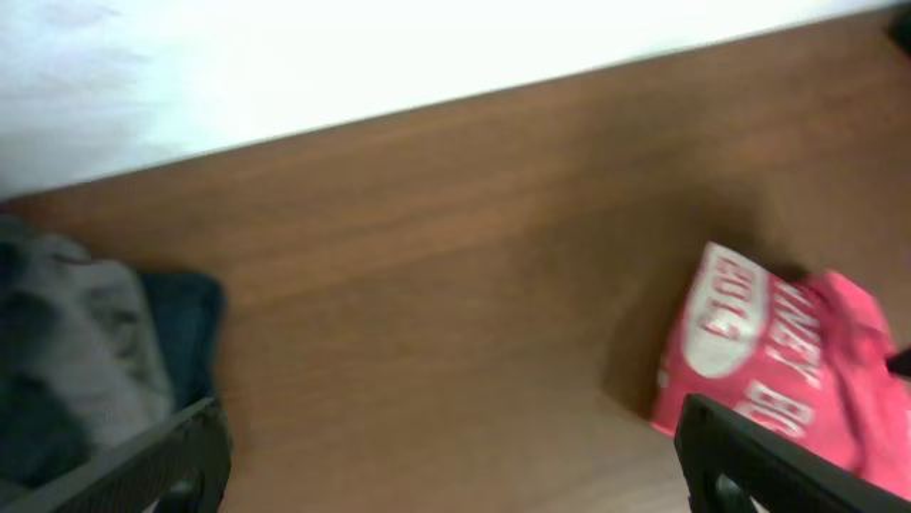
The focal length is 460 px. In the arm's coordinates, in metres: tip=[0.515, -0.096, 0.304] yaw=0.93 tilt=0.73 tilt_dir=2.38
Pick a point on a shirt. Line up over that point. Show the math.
Shirt: pixel (783, 358)
Going straight down, the gripper lands at: (417, 394)
Gap right in the picture: about 0.289 m
Gap up in the picture: about 0.029 m
Picture right, in the arm's axes = (cos(yaw), sin(yaw)) = (cos(0.93), sin(0.93)) = (0.598, 0.802)
Picture up, in the arm's axes = (-sin(yaw), cos(yaw)) = (-0.802, 0.598)
Move = gap right * picture right + gap up * picture up = 0.289 * (0.598, 0.802) + 0.029 * (-0.802, 0.598) = (0.150, 0.249) m
Goal = tip + move = (0.515, -0.096) + (0.150, 0.249) = (0.665, 0.153) m
Distance to move = sqrt(0.150^2 + 0.249^2) = 0.291 m
Lined up before moving (within 0.02 m)? 0.291 >= 0.02, so no
